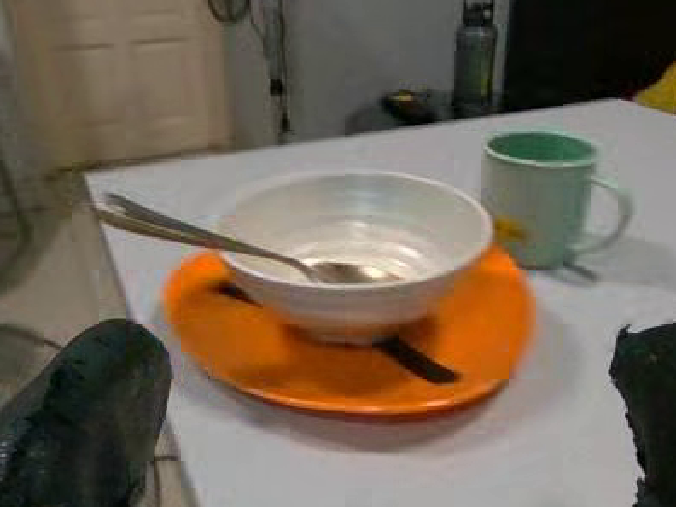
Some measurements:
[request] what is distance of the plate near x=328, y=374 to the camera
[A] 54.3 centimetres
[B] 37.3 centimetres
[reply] B
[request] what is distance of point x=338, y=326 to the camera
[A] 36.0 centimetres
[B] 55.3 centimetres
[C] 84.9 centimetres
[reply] A
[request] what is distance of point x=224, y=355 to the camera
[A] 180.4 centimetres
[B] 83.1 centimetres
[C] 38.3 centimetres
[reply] C
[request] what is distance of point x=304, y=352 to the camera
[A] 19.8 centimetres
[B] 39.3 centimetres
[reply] B
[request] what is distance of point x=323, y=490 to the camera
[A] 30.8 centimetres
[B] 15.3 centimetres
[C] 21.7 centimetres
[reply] A
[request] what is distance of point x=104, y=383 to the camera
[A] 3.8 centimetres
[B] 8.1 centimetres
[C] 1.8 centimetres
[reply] B
